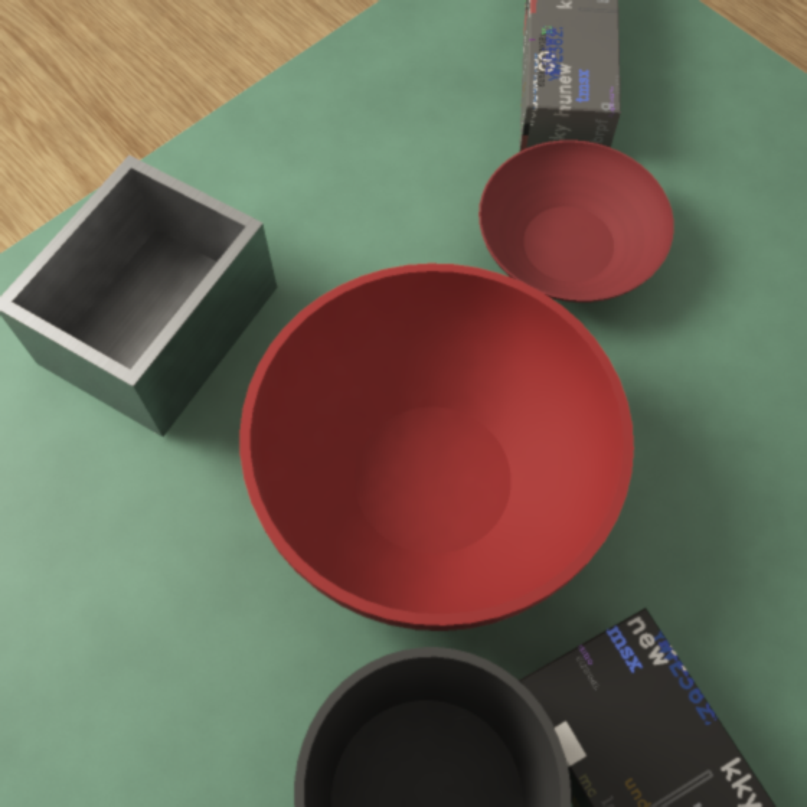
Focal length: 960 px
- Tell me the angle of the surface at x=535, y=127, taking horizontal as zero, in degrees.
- 90°
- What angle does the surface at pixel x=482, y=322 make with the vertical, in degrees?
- 29°
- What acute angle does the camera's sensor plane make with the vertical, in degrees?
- 65°
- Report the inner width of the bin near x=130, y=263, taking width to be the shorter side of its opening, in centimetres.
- 6 cm
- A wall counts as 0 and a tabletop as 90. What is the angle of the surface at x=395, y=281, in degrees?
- 4°
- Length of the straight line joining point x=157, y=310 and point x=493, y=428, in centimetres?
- 17 cm
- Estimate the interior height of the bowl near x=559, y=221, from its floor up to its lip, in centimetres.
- 2 cm
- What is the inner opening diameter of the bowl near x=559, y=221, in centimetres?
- 9 cm
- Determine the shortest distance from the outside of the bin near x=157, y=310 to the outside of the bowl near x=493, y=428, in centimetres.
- 4 cm
